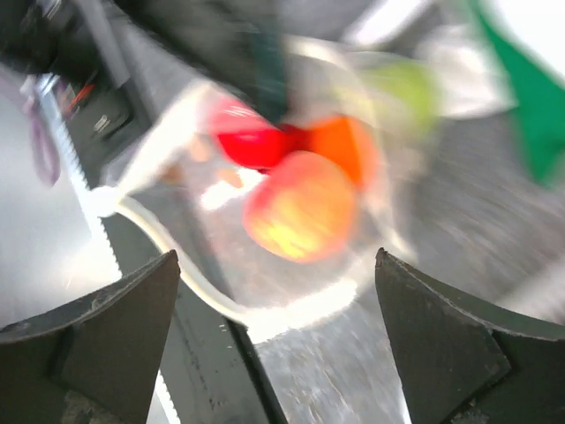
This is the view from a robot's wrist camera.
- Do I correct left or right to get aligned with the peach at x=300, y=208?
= right
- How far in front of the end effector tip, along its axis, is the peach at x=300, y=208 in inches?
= 2.9
